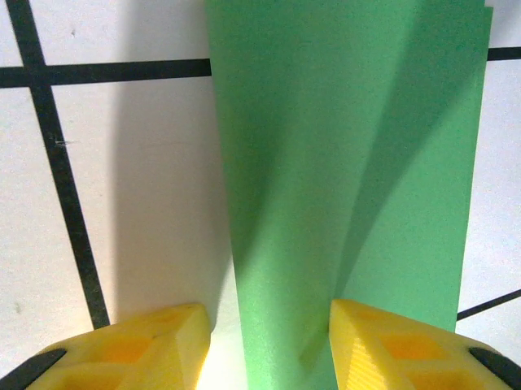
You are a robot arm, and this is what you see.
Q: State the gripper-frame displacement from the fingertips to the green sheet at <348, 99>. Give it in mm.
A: right 23 mm, up 57 mm, forward 21 mm
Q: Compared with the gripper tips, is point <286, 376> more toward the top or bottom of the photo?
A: bottom
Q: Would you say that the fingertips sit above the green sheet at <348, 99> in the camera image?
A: no
